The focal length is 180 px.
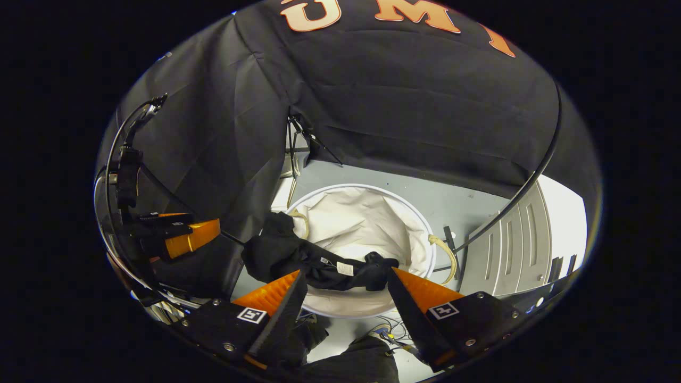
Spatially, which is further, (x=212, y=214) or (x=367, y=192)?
(x=212, y=214)

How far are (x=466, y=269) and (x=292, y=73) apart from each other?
1.399 meters

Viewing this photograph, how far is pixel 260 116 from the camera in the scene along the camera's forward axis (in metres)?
0.734

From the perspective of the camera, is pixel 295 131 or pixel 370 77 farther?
pixel 295 131

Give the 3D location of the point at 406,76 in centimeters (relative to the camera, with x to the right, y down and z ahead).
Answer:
(27.8, -58.1, 51.6)

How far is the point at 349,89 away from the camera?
66.3cm

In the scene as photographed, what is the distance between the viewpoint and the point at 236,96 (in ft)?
1.959

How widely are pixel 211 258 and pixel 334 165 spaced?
3.452 feet

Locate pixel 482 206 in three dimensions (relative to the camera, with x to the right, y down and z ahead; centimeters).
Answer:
(86.9, 7.4, 78.6)

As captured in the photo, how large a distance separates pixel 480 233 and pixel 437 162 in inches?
19.83

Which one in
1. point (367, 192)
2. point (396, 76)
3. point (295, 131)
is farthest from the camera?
point (295, 131)

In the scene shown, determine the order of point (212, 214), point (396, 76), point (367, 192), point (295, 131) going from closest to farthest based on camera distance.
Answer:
point (367, 192), point (396, 76), point (212, 214), point (295, 131)

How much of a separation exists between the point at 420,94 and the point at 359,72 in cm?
29.8

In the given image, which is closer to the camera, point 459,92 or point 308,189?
point 459,92

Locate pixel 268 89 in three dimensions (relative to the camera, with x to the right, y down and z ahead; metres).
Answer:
(-0.391, -0.641, 0.676)

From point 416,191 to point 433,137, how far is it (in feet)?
1.210

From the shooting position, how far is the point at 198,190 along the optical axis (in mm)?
595

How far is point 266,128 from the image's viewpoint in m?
0.791

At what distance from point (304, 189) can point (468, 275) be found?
1.051 meters

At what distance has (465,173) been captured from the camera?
79.4 centimetres

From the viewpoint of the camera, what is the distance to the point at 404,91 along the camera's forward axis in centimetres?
58.5

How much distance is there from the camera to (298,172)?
104.8 centimetres

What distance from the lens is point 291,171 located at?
1024 millimetres
